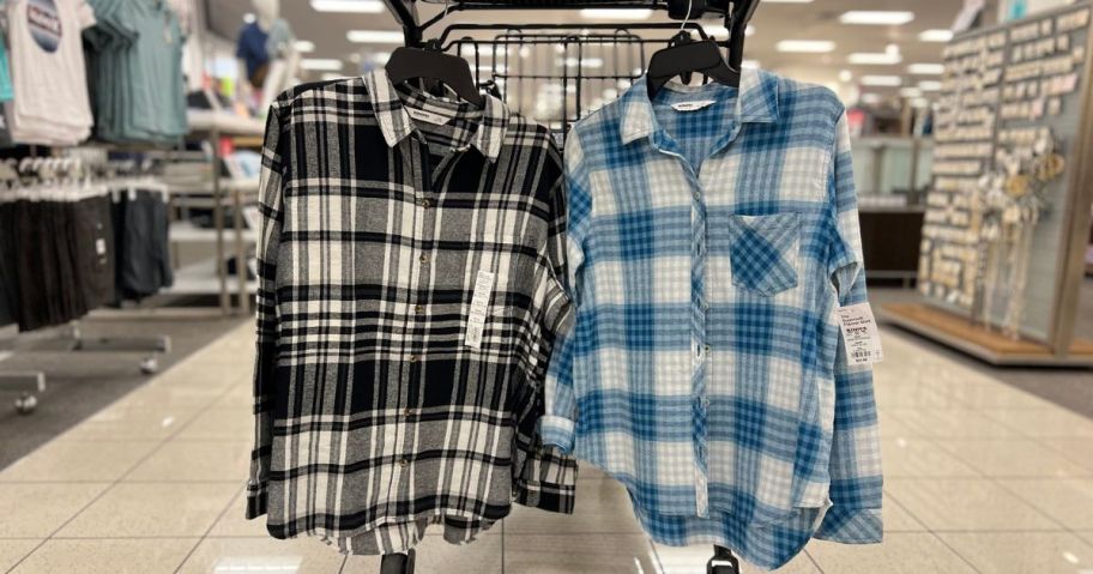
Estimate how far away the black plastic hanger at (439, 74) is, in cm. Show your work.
Endpoints: (383, 68), (479, 92)
True span ≈ 19.2 cm
Span in the image = √((479 − 383)² + (92 − 68)²) = 99 px
Focal length ≈ 690 px
Distance from the camera = focal length × true span ÷ span in the image = 690 × 19.2 ÷ 99 = 133.8 cm
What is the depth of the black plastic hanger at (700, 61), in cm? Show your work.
Endpoints: (646, 84), (739, 72)
True span ≈ 18.8 cm
Span in the image = √((739 − 646)² + (84 − 72)²) = 94 px
Distance from the camera = focal length × true span ÷ span in the image = 690 × 18.8 ÷ 94 = 138.0 cm
